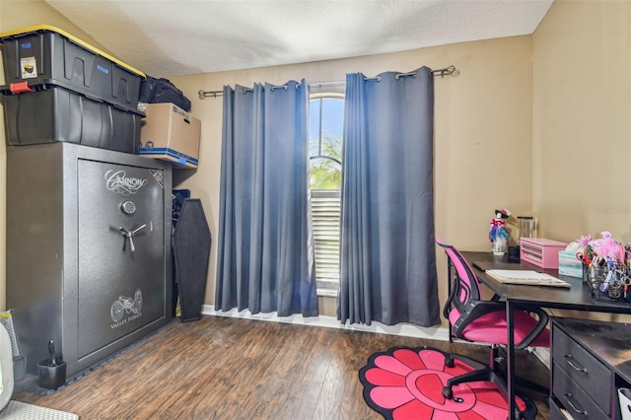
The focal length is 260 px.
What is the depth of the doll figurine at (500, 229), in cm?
204.7
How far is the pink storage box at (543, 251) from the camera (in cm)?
162.2
